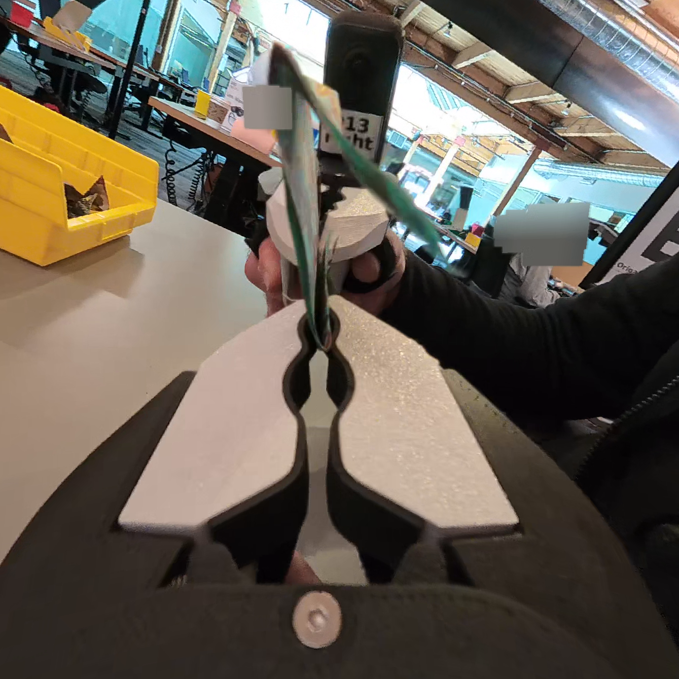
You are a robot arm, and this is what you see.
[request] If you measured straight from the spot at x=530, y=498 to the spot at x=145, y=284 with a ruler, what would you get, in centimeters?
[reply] 46.7 cm
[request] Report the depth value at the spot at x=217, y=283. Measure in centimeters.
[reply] 54.5 cm
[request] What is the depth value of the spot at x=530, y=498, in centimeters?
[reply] 6.9 cm
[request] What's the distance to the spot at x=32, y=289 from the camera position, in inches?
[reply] 13.7 in
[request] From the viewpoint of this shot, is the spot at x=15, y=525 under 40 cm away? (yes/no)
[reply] Yes
